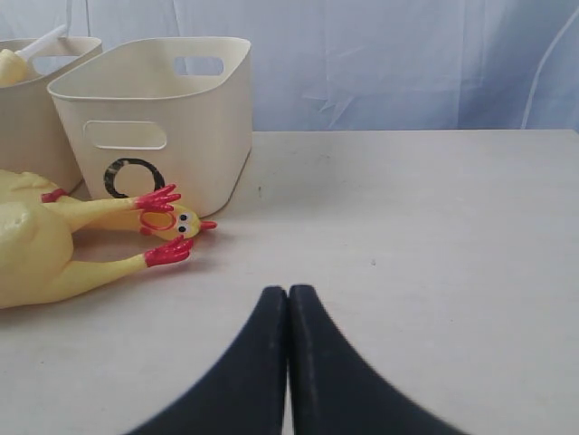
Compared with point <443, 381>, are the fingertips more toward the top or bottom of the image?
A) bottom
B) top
B
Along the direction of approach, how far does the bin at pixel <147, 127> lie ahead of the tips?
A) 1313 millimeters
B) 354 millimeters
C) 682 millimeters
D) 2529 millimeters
B
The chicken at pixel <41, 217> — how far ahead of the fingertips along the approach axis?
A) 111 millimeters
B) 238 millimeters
B
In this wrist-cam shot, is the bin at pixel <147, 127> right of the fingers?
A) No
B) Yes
A
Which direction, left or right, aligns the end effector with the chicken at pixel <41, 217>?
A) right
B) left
B
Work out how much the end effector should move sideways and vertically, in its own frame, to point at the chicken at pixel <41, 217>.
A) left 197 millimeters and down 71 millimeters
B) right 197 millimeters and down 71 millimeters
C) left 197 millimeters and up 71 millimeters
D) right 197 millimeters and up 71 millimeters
A
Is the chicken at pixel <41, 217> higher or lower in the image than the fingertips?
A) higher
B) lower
A
